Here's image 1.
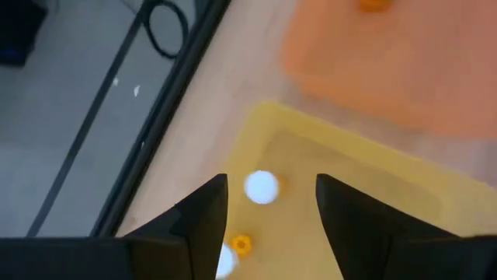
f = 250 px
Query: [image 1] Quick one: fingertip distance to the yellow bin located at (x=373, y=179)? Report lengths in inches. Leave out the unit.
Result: 6.4
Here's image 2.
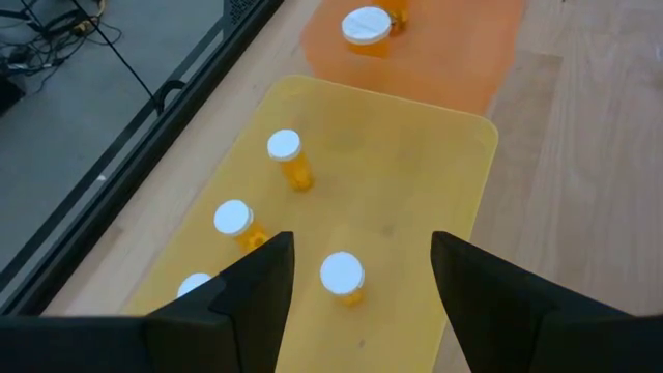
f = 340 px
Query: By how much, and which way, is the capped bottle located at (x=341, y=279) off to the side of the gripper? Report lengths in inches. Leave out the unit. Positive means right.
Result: -0.2
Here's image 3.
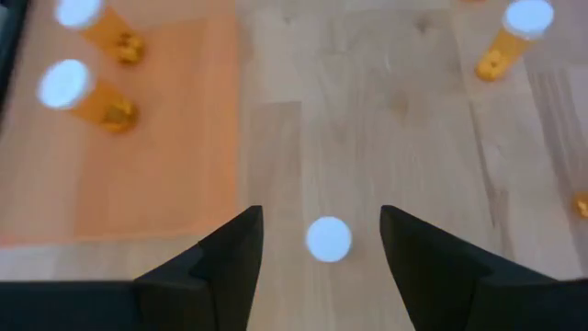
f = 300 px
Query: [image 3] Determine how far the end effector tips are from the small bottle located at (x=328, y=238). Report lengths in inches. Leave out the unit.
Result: 2.7
